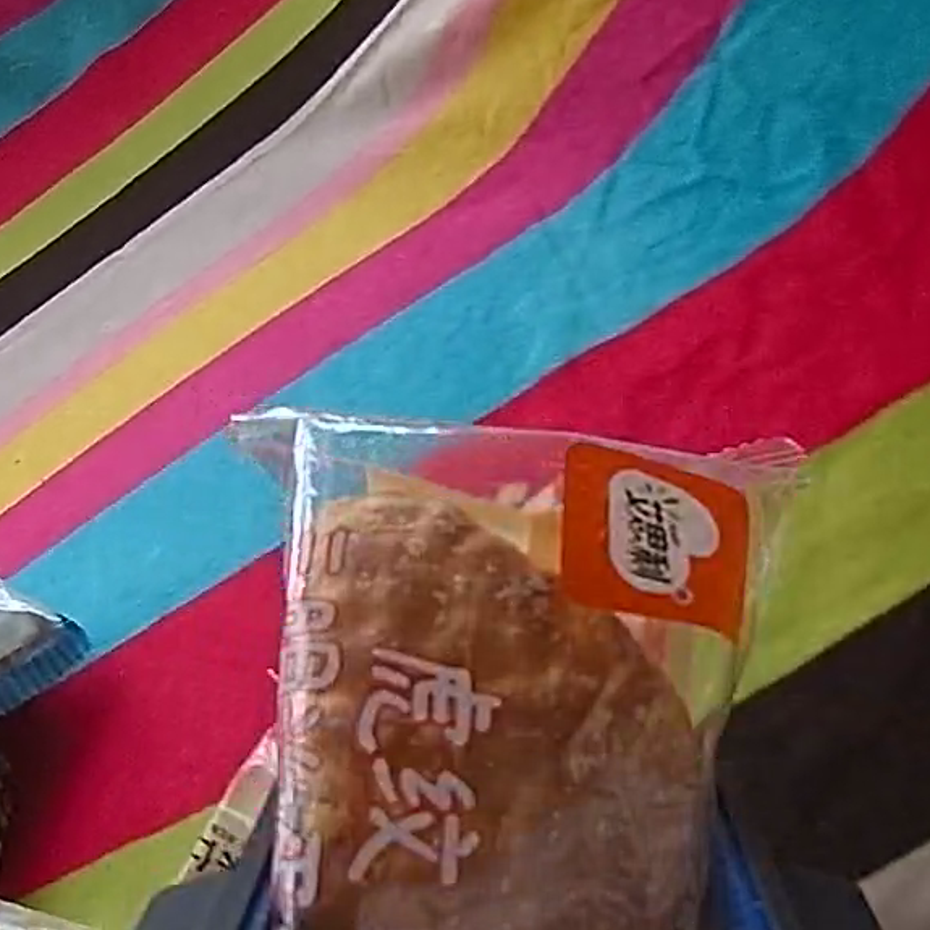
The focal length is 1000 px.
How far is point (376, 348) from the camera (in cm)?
30.3
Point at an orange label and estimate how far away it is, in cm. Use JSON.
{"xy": [652, 542], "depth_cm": 11.7}
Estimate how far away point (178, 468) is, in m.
0.319
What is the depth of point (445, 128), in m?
0.344
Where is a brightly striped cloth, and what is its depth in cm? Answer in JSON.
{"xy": [642, 31], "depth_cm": 28.0}
